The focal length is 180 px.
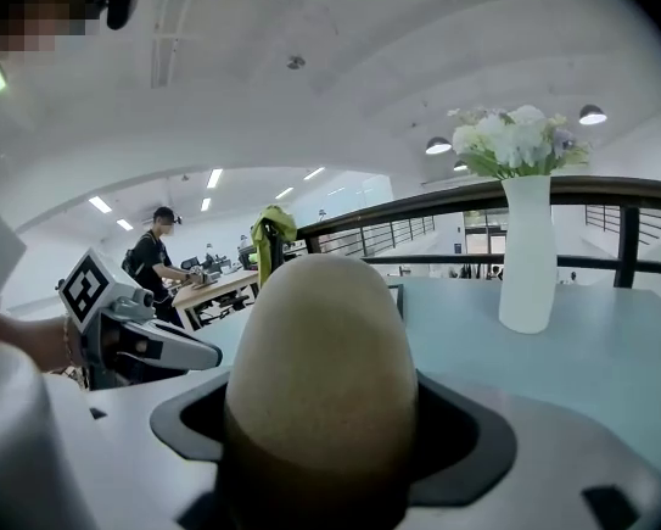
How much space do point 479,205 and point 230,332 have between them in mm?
821

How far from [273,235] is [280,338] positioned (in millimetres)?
1064

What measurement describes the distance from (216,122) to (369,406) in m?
3.018

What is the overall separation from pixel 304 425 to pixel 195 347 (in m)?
0.152

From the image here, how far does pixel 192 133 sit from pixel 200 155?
1.007ft

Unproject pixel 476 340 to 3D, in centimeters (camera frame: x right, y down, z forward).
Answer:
(23.1, 11.5, 23.1)

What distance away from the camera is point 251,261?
2375mm

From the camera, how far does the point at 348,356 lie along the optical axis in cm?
7.8

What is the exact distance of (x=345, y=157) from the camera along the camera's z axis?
3449 millimetres

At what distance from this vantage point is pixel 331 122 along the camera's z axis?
290.8 cm

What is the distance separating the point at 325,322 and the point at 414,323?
30.2cm

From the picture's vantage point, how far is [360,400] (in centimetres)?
6.9

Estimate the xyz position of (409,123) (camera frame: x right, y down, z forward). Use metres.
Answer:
(1.681, -3.039, 3.262)

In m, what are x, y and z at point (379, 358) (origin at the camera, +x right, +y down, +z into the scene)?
(0.023, 0.044, 0.079)

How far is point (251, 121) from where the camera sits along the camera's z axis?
2.131 meters

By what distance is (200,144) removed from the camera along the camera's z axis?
179.9 cm

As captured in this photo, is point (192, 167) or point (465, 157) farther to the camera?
point (192, 167)

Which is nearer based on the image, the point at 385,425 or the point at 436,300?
the point at 385,425

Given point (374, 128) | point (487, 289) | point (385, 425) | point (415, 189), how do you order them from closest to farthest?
point (385, 425) → point (487, 289) → point (374, 128) → point (415, 189)

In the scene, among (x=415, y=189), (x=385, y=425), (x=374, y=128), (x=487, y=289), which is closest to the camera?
(x=385, y=425)

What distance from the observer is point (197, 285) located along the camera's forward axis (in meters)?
1.690

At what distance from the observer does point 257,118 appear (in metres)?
2.174

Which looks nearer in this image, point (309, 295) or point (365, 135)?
point (309, 295)
